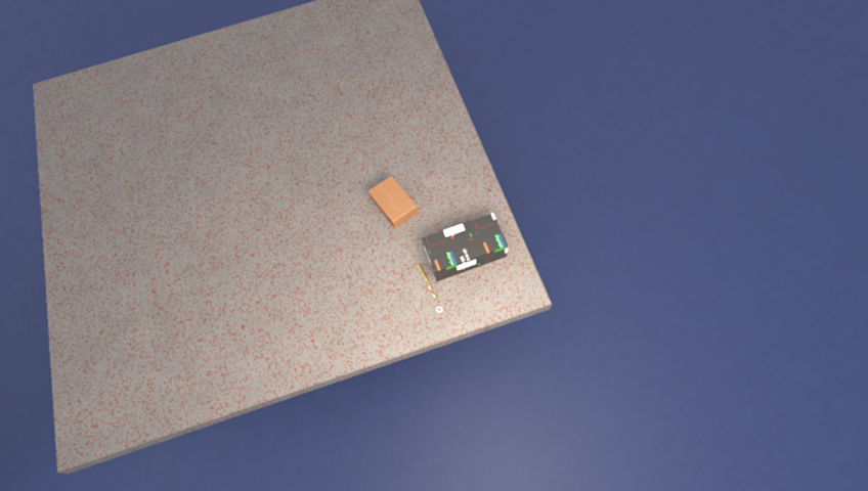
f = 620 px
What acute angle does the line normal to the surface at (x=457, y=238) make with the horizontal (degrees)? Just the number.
90
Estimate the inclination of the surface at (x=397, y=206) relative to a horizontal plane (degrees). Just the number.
0
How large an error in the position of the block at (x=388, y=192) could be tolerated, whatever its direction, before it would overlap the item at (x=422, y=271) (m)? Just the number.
0.08
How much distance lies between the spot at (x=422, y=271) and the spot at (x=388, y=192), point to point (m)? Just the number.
0.16
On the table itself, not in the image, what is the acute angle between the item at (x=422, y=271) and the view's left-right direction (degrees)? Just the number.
63
